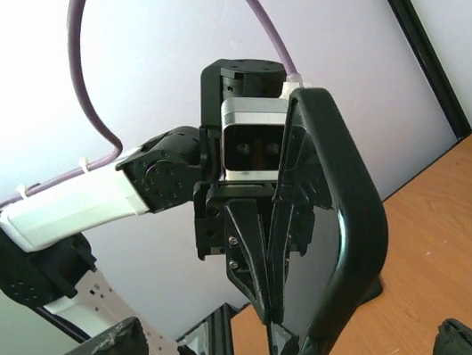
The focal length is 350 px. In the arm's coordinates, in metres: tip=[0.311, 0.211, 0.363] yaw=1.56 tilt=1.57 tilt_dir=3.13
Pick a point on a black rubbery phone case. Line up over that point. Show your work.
Black rubbery phone case: pixel (357, 200)
Going straight down, the gripper lands: below the picture
Offset right in the picture: about 0.034 m
Offset up in the picture: about 0.009 m
Picture right, in the arm's axes = (cos(yaw), sin(yaw)) = (cos(1.56), sin(1.56)) = (0.011, 1.000)
Picture up, in the arm's axes = (-sin(yaw), cos(yaw)) = (-1.000, 0.011)
Move = offset right * picture right + offset up * picture up = 0.034 * (0.011, 1.000) + 0.009 * (-1.000, 0.011) = (-0.009, 0.034) m
Goal = tip + move = (0.311, 0.211) + (-0.009, 0.034) = (0.302, 0.245) m
Length of the move = sqrt((-0.009)^2 + 0.034^2) = 0.035 m
Lined up already (within 0.02 m)? 0.035 >= 0.02, so no
